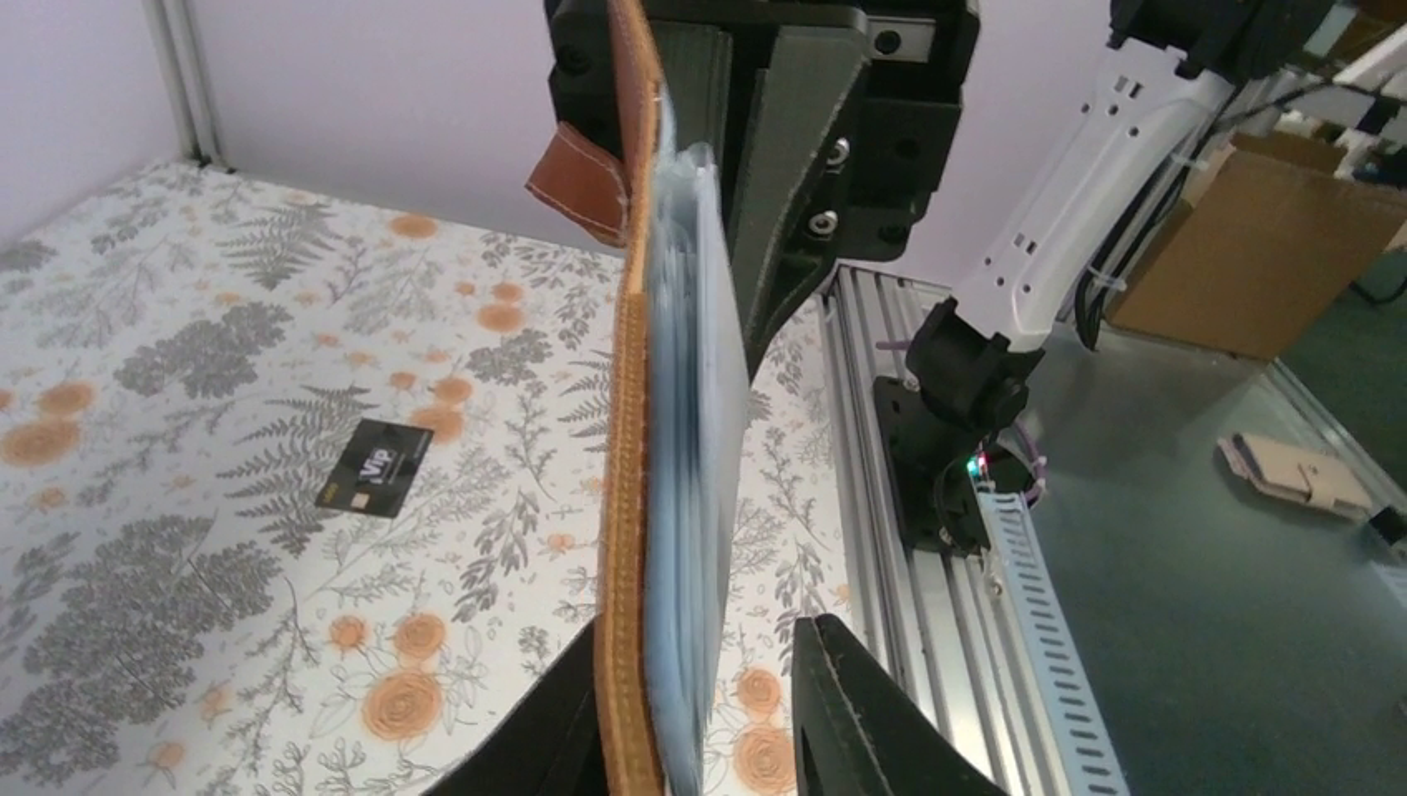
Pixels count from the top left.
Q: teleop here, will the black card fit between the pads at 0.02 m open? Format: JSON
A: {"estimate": false}
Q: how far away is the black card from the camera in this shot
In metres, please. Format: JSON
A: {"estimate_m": 0.49}
